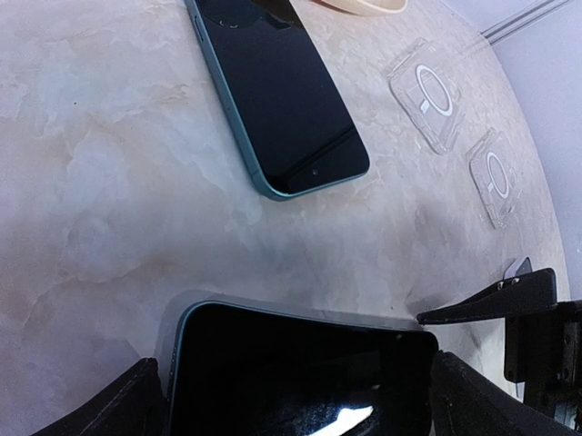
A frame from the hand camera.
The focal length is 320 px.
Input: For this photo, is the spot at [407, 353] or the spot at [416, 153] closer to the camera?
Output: spot at [407, 353]
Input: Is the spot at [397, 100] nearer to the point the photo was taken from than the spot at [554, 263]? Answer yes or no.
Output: Yes.
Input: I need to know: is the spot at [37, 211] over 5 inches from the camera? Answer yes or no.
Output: No.
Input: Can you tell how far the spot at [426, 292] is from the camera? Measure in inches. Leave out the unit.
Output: 7.4
